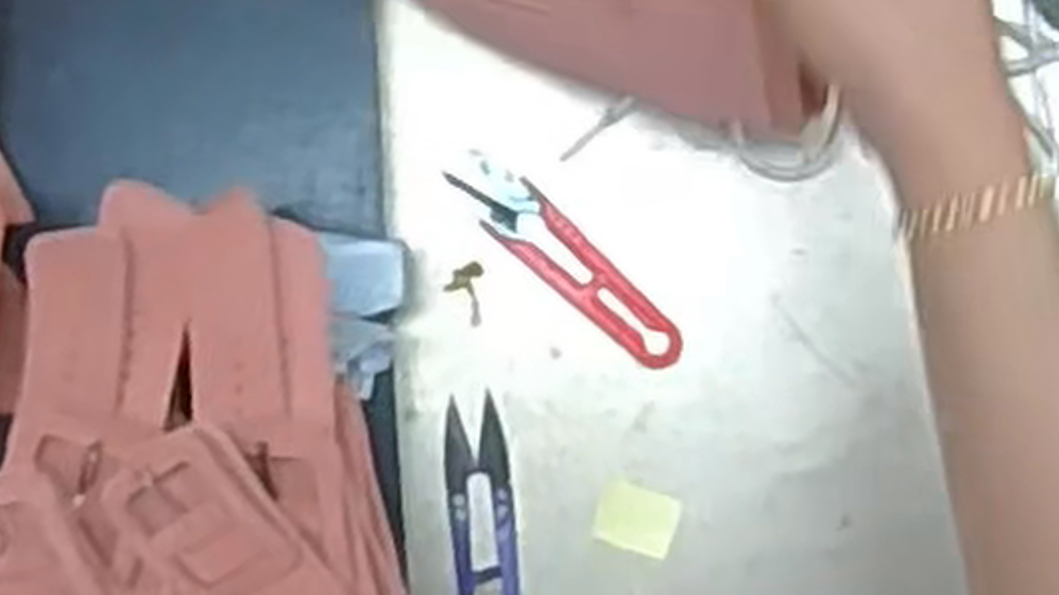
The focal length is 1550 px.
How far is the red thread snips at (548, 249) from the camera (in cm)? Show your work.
Edges: (460, 164), (677, 364)
Physical size ≈ 10.6 cm
Apparent size = √((677 - 460)² + (364 - 164)²) = 295 px
Distance from the camera = focal length · physical size / apparent size = 1550 · 10.6 / 295 = 55.7 cm
